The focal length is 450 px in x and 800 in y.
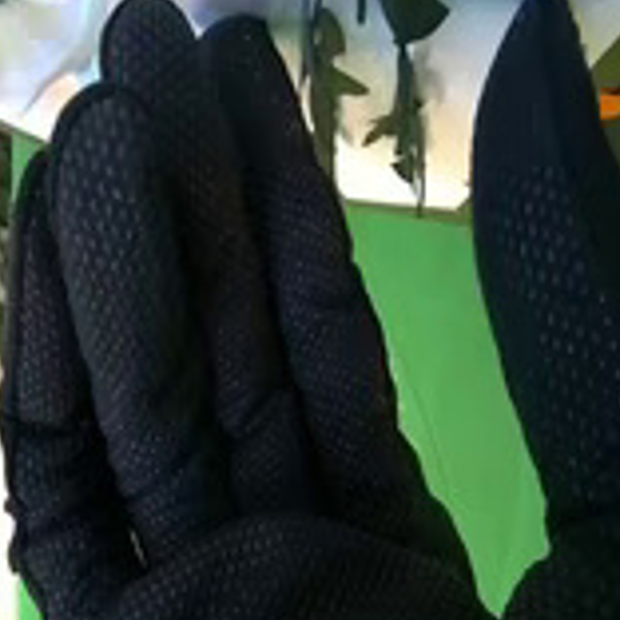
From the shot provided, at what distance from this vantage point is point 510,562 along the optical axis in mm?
721

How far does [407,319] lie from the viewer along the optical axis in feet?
2.43

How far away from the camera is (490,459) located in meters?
0.72

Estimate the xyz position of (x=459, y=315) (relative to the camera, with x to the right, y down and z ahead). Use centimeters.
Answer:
(23.8, 0.6, 73.3)

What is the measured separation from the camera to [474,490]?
2.381ft

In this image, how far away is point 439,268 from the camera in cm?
74.0

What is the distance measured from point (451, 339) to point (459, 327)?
16 millimetres

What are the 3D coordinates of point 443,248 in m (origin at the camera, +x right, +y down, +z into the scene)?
(0.215, -0.055, 0.743)

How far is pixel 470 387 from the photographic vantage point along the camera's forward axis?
28.66 inches

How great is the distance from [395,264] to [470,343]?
0.14 m

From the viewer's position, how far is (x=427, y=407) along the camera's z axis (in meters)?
0.73

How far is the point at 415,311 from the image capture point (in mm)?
740

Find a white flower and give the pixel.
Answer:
(1, 45)
